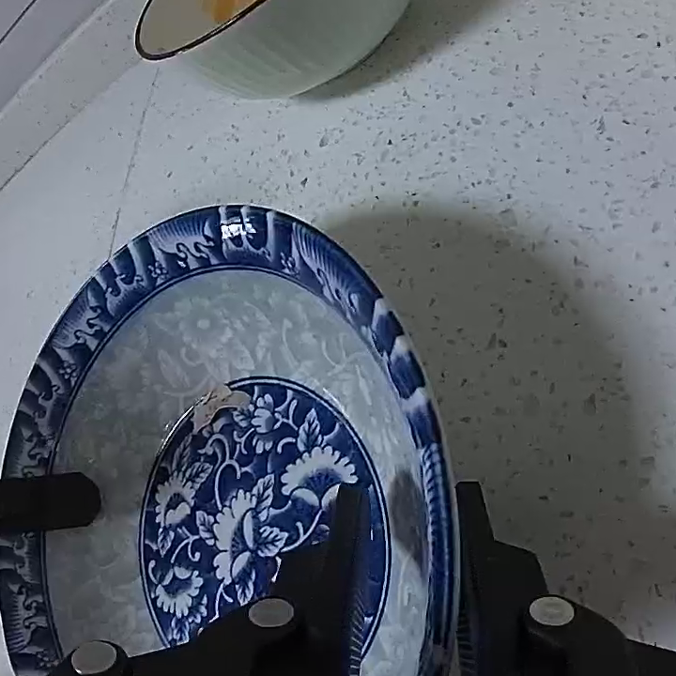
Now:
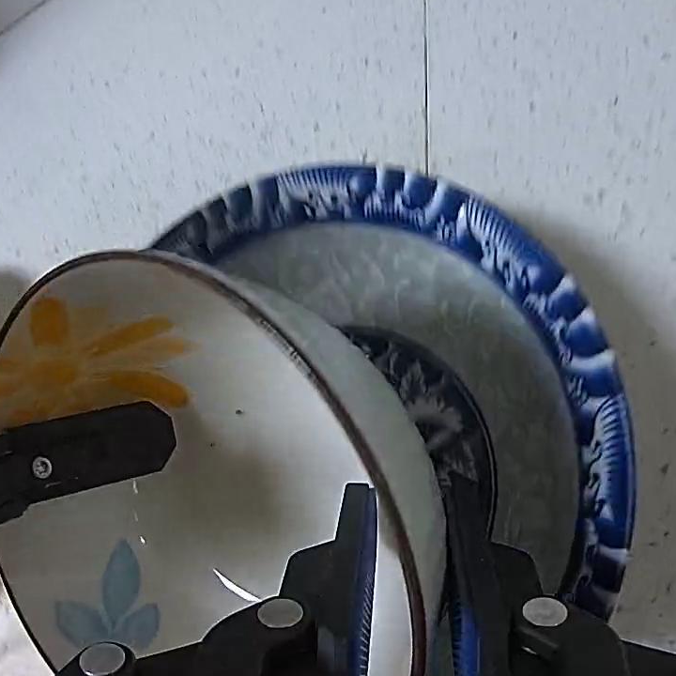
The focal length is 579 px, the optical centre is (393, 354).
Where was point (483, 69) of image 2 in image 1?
hidden
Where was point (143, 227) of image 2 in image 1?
out of view
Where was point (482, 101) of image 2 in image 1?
hidden
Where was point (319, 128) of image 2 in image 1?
hidden
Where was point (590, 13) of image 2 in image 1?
hidden
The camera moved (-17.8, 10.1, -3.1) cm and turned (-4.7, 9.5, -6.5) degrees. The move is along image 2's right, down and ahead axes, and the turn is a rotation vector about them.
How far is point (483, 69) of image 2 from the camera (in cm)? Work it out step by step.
In image 1: hidden, so can't triangulate
Depth ≈ 21.5 cm
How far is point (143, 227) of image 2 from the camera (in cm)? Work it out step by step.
In image 1: out of view, so can't triangulate
Depth ≈ 25.4 cm
